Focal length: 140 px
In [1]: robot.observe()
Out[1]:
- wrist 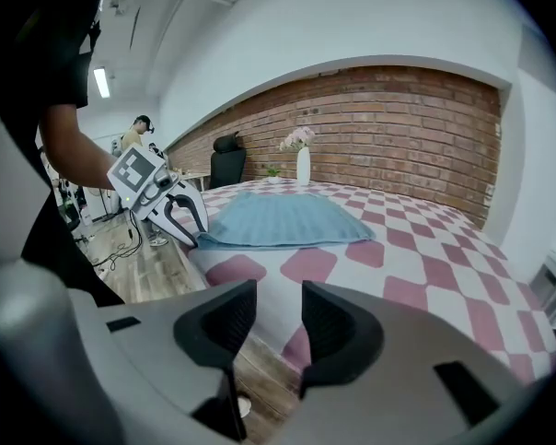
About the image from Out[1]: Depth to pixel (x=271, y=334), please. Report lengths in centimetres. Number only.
11.2

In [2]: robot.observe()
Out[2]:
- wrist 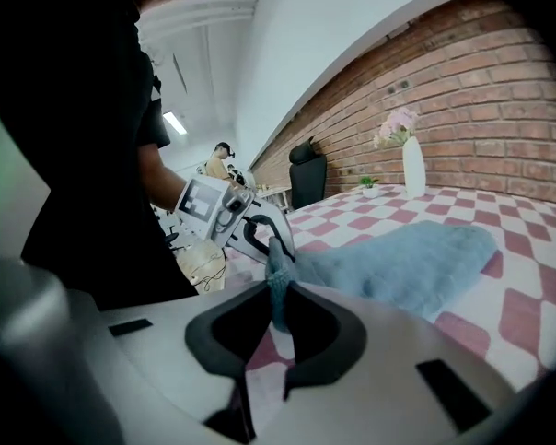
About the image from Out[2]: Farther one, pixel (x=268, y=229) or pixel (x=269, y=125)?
pixel (x=269, y=125)

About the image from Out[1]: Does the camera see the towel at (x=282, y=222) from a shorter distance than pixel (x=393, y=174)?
Yes

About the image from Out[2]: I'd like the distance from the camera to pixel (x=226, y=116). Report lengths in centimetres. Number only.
337.1

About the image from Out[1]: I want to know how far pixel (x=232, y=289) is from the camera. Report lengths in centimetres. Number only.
9.5

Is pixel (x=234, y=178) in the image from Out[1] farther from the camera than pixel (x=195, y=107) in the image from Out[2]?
No

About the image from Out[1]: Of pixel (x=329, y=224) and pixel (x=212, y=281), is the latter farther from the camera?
No

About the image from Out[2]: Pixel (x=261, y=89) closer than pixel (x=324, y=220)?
No

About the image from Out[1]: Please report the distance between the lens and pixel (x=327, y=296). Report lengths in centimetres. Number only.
8.1

